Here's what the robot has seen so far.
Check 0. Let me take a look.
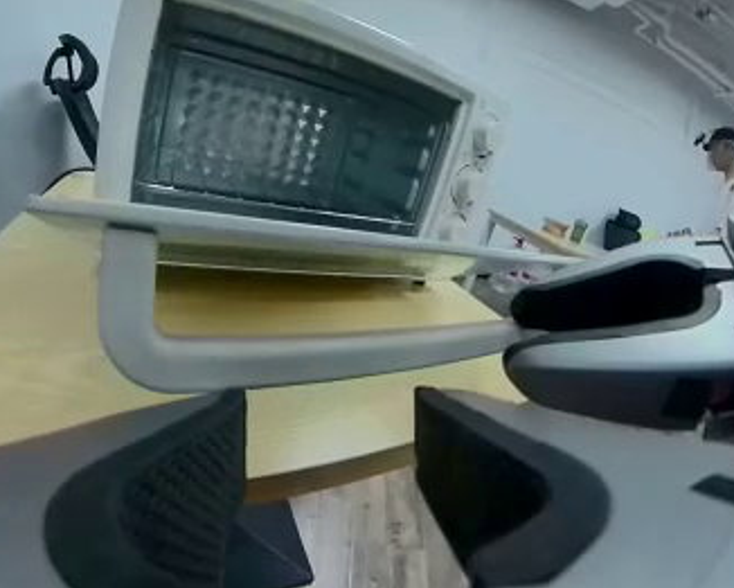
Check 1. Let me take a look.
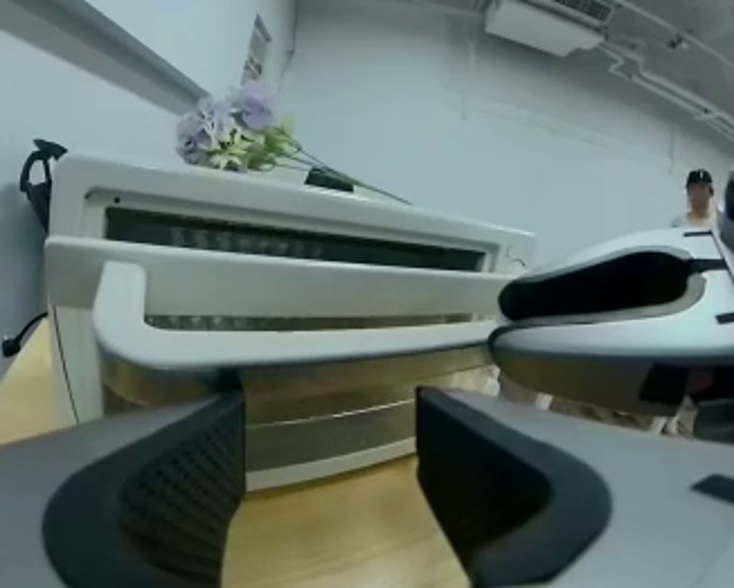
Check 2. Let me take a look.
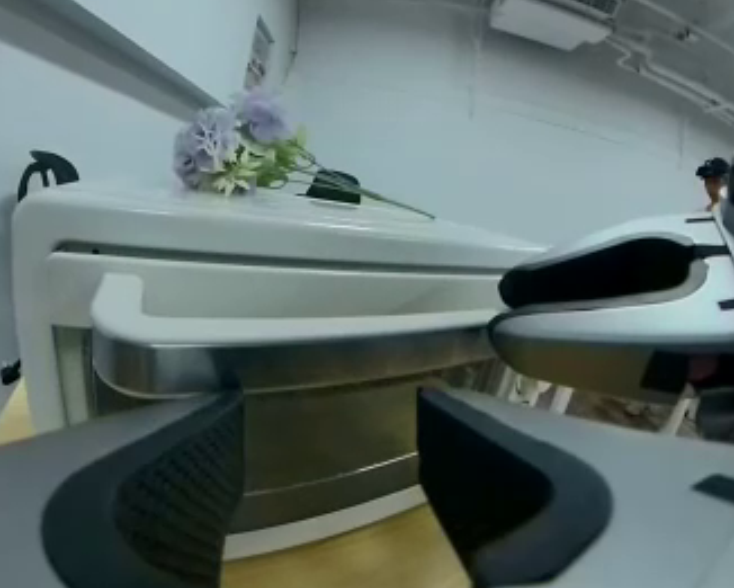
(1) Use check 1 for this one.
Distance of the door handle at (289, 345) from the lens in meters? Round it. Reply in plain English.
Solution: Roughly 0.12 m from the viewpoint.
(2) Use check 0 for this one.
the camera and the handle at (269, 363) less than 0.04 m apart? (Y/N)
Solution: N.
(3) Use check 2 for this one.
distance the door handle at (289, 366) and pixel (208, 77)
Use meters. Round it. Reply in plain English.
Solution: approx 1.89 m
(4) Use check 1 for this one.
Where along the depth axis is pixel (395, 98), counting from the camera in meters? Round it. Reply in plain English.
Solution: Maybe 2.75 m.
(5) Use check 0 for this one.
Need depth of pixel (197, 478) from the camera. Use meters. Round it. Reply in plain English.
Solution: Roughly 0.08 m.
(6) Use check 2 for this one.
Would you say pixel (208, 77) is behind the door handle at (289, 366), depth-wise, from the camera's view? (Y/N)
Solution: Y.
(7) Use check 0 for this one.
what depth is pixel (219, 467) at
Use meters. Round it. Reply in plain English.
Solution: Roughly 0.09 m from the viewpoint.
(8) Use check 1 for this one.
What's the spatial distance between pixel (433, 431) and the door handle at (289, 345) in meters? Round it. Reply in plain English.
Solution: Close to 0.06 m.
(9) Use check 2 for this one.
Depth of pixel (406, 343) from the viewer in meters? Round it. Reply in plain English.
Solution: Estimated at 0.14 m.
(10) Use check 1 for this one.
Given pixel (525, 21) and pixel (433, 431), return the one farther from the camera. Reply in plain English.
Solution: Pixel (525, 21), it's more distant.
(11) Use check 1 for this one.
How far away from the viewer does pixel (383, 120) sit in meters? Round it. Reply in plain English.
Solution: Close to 2.80 m.
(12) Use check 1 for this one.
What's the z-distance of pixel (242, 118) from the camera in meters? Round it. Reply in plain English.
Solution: Its depth is about 0.28 m.
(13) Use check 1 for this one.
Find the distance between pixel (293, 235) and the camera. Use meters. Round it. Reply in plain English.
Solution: Estimated at 0.22 m.
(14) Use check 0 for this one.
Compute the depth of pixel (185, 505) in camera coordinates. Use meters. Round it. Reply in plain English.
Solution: 0.08 m.
